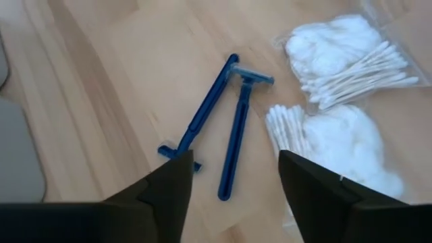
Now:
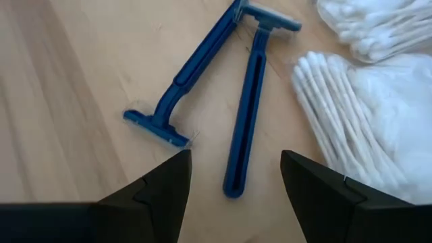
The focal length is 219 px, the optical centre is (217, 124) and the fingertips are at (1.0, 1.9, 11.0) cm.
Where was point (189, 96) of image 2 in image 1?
[198, 136]
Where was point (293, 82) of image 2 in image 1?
[266, 123]
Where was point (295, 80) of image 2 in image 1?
[267, 122]
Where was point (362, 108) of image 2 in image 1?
[307, 145]
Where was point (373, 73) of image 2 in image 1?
[317, 120]
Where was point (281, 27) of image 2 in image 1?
[259, 81]
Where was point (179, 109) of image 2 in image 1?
[192, 144]
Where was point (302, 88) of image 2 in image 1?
[271, 128]
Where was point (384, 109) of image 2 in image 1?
[320, 147]
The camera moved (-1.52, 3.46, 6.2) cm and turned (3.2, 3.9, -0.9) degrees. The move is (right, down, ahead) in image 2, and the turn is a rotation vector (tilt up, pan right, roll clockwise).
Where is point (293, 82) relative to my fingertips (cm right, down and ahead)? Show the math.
In image 1: (266, 123)
Lens distortion: small
Without the rotation = (266, 123) rotated by (-3.2, -3.9, 0.9) degrees = (251, 136)
Disparity in y = 136 - 82 = 54 px
Pixels from centre = 136 - 124 = 12 px
Depth = (focal length * move down - pixels from centre * move ahead) / disparity = (219 * 3.46 - 12 * 6.2) / 54 = (757.74 - 74.4) / 54 = 683.34 / 54 = 12.7 cm
Right of the camera = (x - centre x) * depth / focal length = (293 - 217) * 12.7 / 219 = 4.4 cm
Down from the camera = (y - centre y) * depth / focal length = (82 - 124) * 12.7 / 219 = -2.4 cm
From the fingertips = (right, down, depth) - fingertips = (4.4, -2.4, 12.7) - (1.0, 1.9, 11.0) = (3.4, -4.3, 1.7) cm
Between the fingers? no
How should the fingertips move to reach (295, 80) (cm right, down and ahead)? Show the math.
In image 1: (267, 122)
Lens distortion: small
Without the rotation = (267, 122) rotated by (-3.2, -3.9, 0.9) degrees = (252, 135)
Disparity in y = 135 - 80 = 55 px
Pixels from centre = 135 - 124 = 11 px
Depth = (focal length * move down - pixels from centre * move ahead) / disparity = (219 * 3.46 - 11 * 6.2) / 55 = (757.74 - 68.2) / 55 = 689.54 / 55 = 12.5 cm
Right of the camera = (x - centre x) * depth / focal length = (295 - 217) * 12.5 / 219 = 4.5 cm
Down from the camera = (y - centre y) * depth / focal length = (80 - 124) * 12.5 / 219 = -2.5 cm
From the fingertips = (right, down, depth) - fingertips = (4.5, -2.5, 12.5) - (1.0, 1.9, 11.0) = (3.5, -4.4, 1.5) cm
Between the fingers? no
